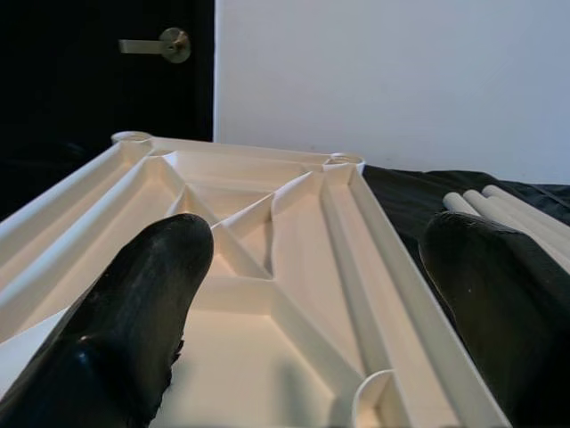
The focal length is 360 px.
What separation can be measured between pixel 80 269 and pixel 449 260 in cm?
26.5

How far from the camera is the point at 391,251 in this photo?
0.348 m

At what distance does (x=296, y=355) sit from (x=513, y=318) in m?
0.168

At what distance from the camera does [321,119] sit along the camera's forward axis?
0.699 m

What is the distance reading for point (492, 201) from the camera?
551 mm

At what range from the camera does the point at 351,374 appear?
0.632 feet

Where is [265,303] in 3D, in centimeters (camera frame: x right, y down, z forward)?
(-1.8, 6.2, 25.3)

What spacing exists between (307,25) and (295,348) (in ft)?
1.918

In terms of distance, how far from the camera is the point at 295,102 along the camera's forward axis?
0.684 m

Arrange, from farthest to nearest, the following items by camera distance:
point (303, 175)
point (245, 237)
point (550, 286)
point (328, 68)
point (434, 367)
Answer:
1. point (328, 68)
2. point (303, 175)
3. point (245, 237)
4. point (434, 367)
5. point (550, 286)

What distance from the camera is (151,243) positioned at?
2.92 inches

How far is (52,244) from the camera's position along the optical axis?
0.258 metres

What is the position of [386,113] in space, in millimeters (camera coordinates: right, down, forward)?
(185, -196, 699)

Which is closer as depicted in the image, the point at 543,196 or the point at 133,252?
the point at 133,252

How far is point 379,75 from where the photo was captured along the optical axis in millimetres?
670

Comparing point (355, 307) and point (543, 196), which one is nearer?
point (355, 307)

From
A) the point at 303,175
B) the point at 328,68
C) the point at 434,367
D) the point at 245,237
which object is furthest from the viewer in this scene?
the point at 328,68

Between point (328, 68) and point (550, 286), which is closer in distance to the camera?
point (550, 286)

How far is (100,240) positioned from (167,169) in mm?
173

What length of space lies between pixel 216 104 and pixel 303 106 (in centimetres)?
16.4

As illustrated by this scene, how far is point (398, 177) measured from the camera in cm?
62.7

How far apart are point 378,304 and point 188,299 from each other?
0.734 ft

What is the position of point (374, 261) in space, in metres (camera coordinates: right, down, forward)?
(0.079, 0.045, 0.345)
